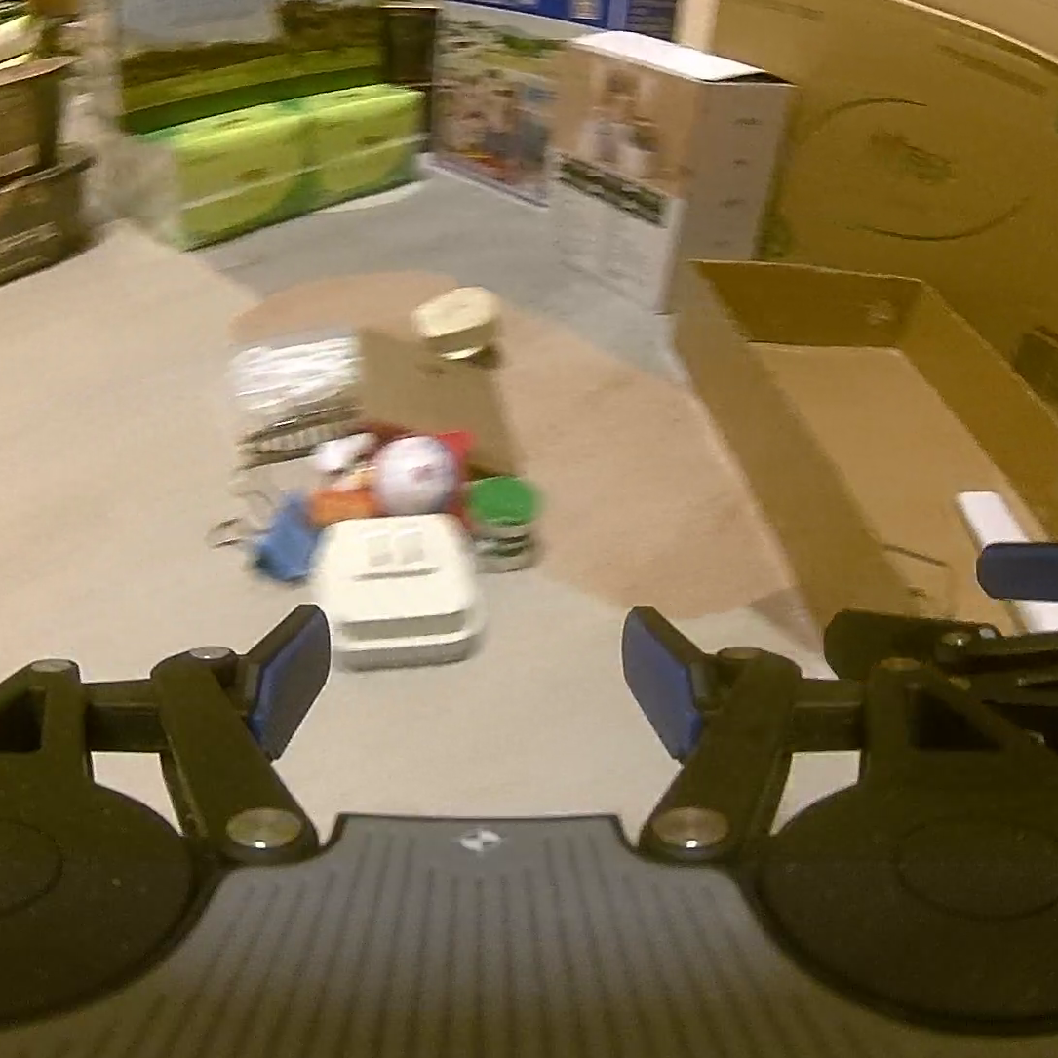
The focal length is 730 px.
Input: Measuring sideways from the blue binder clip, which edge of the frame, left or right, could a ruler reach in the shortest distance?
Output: left
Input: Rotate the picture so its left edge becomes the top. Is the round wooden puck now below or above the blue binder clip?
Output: below
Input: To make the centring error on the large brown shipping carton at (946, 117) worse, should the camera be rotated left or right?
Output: left
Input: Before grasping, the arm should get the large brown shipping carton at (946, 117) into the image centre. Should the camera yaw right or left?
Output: right
